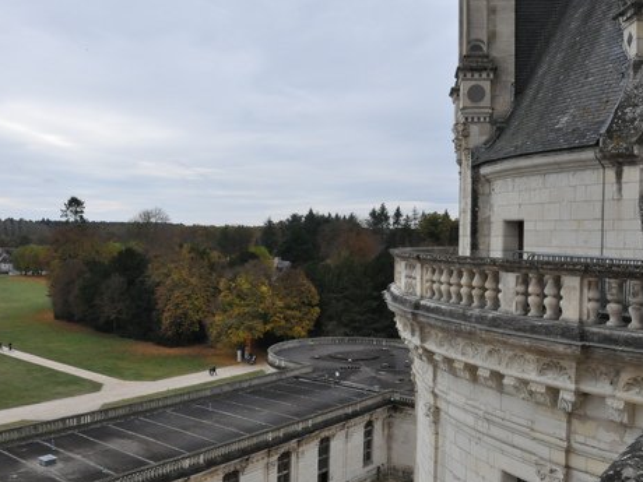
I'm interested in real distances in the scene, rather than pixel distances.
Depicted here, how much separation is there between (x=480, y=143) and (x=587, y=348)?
7.48 meters

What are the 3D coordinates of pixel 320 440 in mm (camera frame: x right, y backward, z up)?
(-32, -30245, -9006)

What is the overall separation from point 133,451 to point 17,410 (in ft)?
62.9

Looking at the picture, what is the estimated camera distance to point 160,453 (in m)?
24.8

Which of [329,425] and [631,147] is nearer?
[631,147]

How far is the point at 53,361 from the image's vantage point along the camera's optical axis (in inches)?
2222

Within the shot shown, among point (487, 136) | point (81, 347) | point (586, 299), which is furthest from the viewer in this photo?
point (81, 347)

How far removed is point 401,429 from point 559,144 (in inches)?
1034

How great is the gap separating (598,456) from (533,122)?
6.57 m

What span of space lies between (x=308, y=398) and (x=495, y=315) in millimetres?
26792

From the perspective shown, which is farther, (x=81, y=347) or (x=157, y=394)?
(x=81, y=347)

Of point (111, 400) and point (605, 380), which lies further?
point (111, 400)

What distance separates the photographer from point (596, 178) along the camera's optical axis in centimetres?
1043

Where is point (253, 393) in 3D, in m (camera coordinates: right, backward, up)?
(-3.51, -34.82, -7.90)

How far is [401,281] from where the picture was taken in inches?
464

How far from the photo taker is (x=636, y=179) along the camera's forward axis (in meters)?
9.83

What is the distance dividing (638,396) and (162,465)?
18401 mm

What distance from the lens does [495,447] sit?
9.71 metres

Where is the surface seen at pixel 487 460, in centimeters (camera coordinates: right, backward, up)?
(244, -991, -324)

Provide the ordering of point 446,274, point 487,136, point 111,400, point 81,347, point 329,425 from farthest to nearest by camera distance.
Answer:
point 81,347 > point 111,400 > point 329,425 > point 487,136 > point 446,274

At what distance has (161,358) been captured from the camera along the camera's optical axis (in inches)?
2350

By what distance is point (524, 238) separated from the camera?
1181cm

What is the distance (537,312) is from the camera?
807 centimetres
